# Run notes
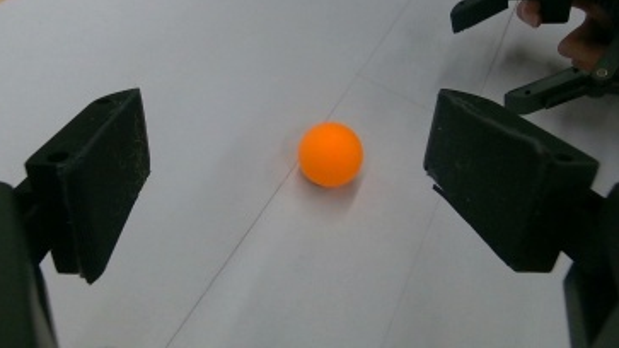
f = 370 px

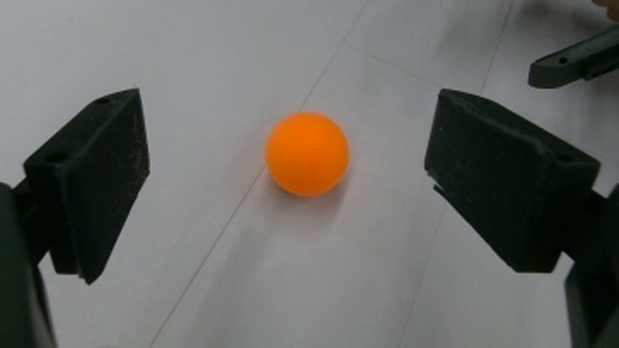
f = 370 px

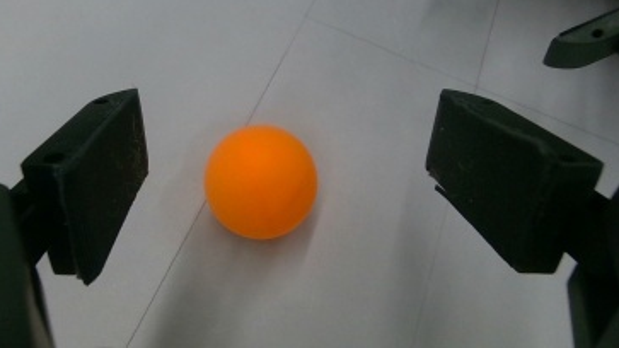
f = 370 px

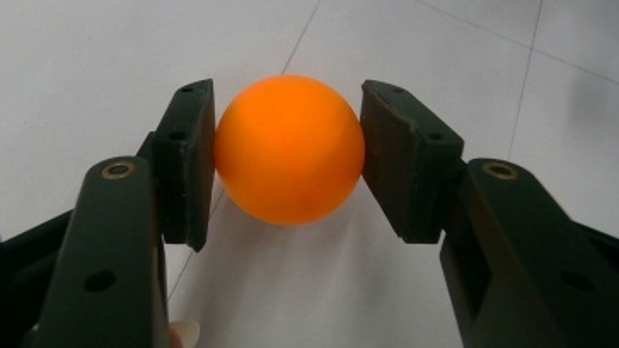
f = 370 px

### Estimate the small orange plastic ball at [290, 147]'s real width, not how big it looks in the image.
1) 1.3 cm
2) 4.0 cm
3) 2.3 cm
2

